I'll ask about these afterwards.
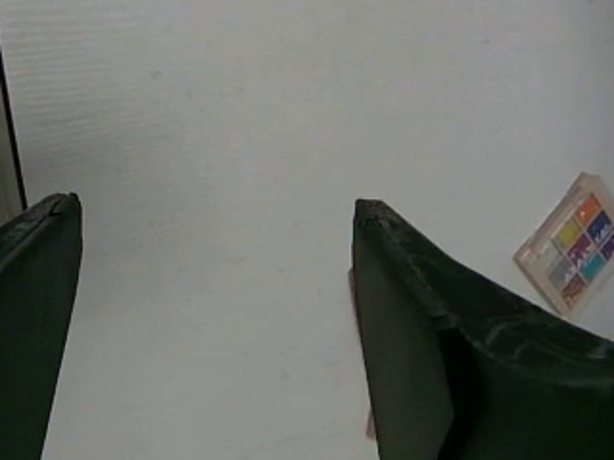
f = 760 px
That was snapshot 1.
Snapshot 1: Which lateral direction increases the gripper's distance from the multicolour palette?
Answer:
Left
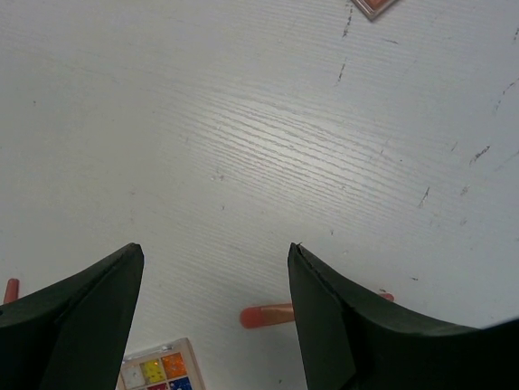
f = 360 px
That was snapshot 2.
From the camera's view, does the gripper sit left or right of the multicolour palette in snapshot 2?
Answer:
Right
